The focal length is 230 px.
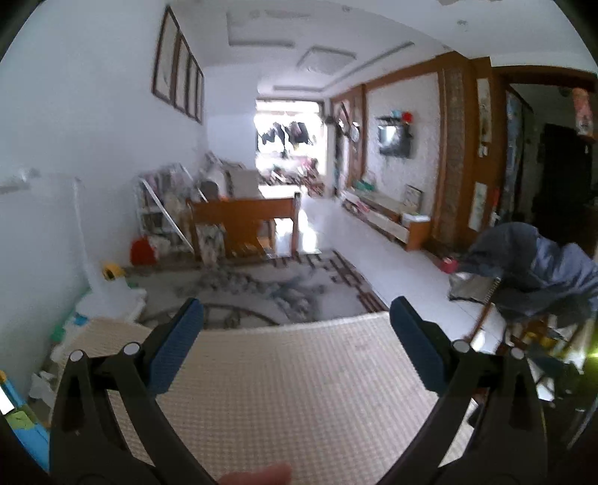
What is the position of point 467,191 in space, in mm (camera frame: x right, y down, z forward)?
(1746, -442, 1861)

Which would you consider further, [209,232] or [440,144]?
[440,144]

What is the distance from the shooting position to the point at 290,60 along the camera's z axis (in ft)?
8.635

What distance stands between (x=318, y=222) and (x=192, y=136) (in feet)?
6.964

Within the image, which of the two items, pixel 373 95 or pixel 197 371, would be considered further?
pixel 373 95

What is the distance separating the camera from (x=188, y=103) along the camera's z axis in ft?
6.222

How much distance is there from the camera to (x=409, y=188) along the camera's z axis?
110.23 inches

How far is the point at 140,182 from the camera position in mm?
915

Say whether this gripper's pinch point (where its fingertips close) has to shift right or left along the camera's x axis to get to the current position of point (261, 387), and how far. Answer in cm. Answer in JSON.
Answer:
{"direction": "left", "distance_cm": 6.0}

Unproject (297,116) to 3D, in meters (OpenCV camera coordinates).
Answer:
(0.008, -2.795, 4.945)

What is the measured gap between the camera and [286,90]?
4.257m

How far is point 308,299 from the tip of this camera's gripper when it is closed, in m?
0.451

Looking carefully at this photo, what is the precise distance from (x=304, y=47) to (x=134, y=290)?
10.113ft

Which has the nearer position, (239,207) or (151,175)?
(239,207)

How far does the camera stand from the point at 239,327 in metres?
0.461

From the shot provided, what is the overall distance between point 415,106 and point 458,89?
846 mm

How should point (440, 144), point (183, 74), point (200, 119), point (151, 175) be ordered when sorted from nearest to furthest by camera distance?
1. point (151, 175)
2. point (183, 74)
3. point (440, 144)
4. point (200, 119)

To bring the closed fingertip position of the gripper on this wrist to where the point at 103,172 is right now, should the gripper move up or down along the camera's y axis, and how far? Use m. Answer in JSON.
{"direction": "up", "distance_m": 0.277}

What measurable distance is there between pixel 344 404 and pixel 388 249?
97.34 inches

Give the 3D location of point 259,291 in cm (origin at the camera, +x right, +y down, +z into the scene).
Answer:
(-9.9, 15.4, 59.4)

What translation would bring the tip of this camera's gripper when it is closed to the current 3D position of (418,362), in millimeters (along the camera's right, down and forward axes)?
(49, 17, -58)

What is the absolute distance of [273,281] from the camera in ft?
2.098

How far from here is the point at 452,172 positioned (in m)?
1.987

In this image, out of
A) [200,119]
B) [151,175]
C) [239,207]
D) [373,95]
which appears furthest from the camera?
[373,95]

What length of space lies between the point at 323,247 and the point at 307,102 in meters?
3.975

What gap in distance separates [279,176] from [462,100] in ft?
14.141

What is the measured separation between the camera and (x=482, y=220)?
5.600 ft
